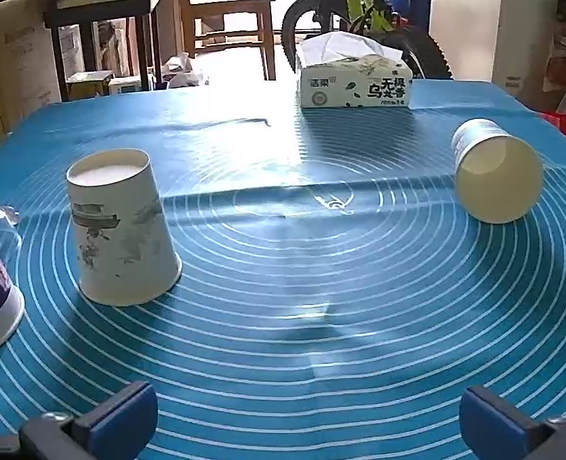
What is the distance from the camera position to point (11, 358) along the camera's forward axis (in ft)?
0.847

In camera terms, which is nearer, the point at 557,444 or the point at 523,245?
the point at 557,444

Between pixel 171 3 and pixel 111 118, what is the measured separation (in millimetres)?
1534

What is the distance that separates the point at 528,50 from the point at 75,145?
139.1 cm

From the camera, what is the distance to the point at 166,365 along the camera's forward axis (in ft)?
0.836

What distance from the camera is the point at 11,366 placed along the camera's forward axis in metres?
0.252

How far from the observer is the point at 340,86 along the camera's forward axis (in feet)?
1.883

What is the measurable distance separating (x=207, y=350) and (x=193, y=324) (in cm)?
2.3

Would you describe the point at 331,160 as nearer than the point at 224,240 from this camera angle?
No

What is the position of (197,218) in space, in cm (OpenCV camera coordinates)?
(-6.5, -0.9, 38.1)

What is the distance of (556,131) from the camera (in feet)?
1.778

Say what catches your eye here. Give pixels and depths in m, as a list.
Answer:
- white printed cup (122, 226): 0.277 m
- blue mat (324, 301): 0.296 m
- tissue box (354, 82): 0.572 m
- pale yellow paper cup (496, 169): 0.343 m

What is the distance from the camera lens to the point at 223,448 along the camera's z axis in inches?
8.29

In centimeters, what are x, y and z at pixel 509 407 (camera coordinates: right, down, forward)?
(5.6, 4.4, 11.1)

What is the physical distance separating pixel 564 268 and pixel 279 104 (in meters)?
0.396

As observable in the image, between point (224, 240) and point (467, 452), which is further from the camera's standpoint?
point (224, 240)

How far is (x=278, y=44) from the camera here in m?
2.141

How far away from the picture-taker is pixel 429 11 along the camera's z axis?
191.6cm
